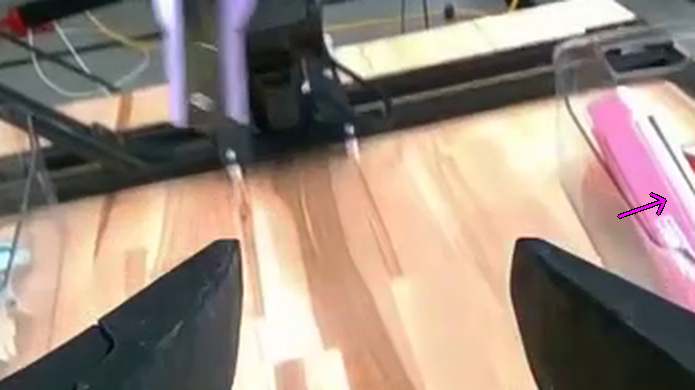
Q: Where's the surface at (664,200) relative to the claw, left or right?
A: Right.
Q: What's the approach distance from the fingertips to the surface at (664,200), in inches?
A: 9.3 inches.
